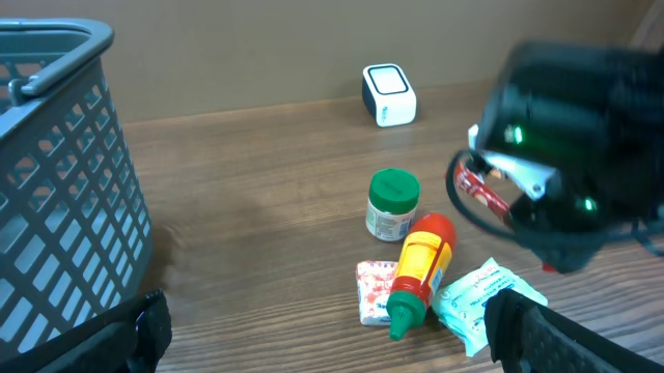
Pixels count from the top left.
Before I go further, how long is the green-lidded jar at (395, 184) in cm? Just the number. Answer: 10.2
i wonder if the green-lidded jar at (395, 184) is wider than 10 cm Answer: no
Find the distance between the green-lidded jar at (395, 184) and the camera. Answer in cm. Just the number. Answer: 44.8
